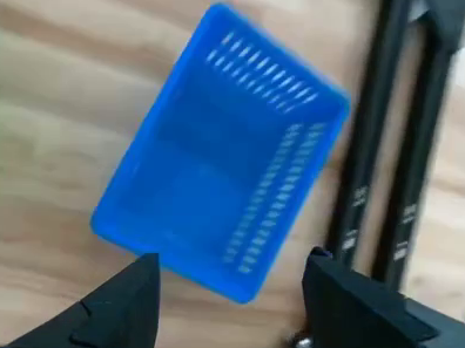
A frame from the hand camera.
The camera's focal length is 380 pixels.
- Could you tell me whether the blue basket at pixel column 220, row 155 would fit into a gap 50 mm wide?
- no
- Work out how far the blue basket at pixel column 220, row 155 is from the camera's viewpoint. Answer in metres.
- 0.293 m
